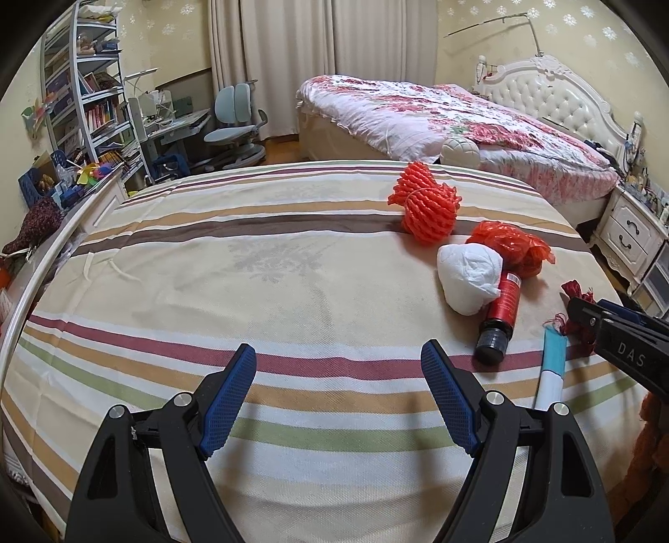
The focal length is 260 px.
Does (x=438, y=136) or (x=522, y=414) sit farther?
(x=438, y=136)

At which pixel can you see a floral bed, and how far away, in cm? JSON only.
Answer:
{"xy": [439, 113], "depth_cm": 63.8}

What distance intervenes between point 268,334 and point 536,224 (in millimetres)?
311

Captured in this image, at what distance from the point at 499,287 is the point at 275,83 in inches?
106.24

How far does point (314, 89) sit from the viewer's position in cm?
127.7

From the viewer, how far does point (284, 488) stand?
9.0 cm

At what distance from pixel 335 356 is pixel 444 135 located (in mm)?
577

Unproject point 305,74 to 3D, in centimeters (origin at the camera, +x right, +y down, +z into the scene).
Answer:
(-32.2, -203.4, 189.6)

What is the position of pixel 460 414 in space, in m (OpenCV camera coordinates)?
(0.041, 0.044, 0.070)

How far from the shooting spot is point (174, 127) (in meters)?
1.29

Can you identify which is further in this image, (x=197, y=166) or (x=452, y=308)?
(x=197, y=166)

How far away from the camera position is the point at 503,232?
15.2 centimetres

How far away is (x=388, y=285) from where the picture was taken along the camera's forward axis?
0.18 m

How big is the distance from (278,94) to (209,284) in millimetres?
2631

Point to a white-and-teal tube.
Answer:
[552, 372]

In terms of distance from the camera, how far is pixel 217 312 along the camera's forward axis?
6.52 inches

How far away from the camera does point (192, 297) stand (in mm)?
176

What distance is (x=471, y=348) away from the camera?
0.14m

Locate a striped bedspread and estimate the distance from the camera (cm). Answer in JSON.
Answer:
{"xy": [251, 267], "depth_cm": 19.6}

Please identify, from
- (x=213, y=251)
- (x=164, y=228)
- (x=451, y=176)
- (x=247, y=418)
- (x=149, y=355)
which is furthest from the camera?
(x=451, y=176)
